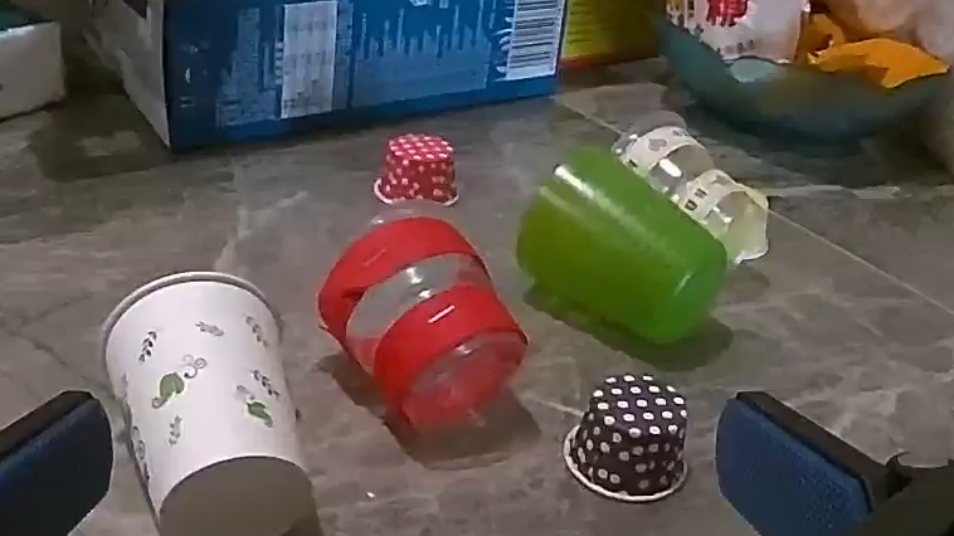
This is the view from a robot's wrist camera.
Seen from behind a backlit sign showing this photo, does the green plastic cup at column 603, row 244 appear to the left or right of the white leaf-print paper cup at column 191, row 351? Left
To slide the white leaf-print paper cup at column 191, row 351 away from the green plastic cup at column 603, row 244, which way do I push it, right or left, from the camera's view? Left
